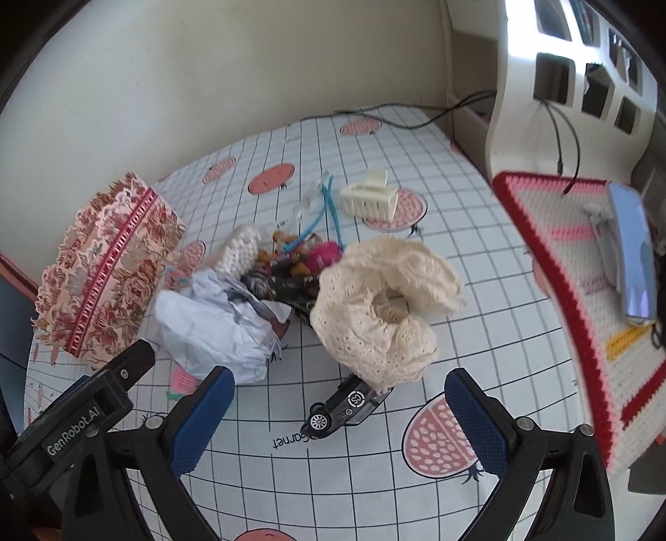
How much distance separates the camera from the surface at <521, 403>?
0.141 meters from the camera.
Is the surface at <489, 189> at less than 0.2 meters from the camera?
no
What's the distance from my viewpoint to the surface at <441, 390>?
Approximately 0.163 meters.
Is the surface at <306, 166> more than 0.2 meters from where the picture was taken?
yes
